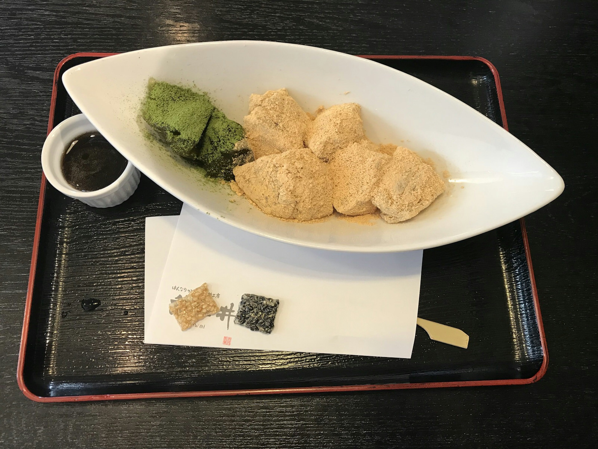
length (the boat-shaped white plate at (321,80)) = 34 centimetres
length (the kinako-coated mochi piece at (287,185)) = 7 centimetres
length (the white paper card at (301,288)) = 18 centimetres
